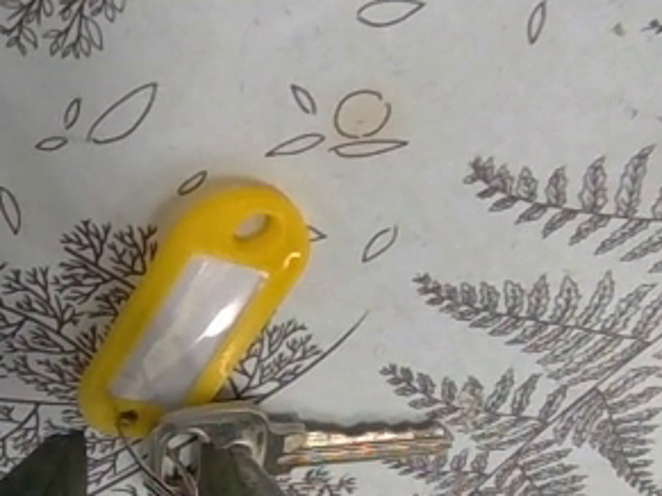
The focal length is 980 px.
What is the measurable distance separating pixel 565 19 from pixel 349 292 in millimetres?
48

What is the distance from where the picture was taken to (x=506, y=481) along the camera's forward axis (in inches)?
7.29

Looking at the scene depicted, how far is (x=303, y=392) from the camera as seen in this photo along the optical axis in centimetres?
16.2

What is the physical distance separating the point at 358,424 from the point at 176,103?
0.068 meters

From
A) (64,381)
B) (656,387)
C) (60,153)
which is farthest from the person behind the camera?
(656,387)

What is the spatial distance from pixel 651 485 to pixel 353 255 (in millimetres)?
85

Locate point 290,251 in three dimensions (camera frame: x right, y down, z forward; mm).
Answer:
(-6, 1, 143)

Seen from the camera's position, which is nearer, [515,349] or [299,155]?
[299,155]

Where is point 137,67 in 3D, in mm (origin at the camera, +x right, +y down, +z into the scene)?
(-25, -23, 125)

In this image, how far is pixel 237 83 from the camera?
13.0 cm

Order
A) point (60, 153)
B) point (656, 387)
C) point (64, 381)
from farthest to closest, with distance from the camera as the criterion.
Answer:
point (656, 387), point (64, 381), point (60, 153)

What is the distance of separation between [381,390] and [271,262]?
35 mm

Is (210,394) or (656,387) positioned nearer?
(210,394)

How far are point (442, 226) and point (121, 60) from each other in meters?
0.054

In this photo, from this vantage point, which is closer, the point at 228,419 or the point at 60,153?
the point at 60,153

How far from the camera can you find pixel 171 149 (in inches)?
5.22

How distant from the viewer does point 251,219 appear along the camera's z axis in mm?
141

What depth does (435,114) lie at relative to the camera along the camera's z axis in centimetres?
14.0

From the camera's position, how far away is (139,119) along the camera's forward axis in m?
0.129

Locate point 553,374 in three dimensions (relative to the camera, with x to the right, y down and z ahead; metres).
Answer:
(0.037, 0.022, 0.173)

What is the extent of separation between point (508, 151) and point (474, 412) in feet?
0.165

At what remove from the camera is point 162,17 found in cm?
12.3

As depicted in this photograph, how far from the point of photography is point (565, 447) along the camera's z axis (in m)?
0.183
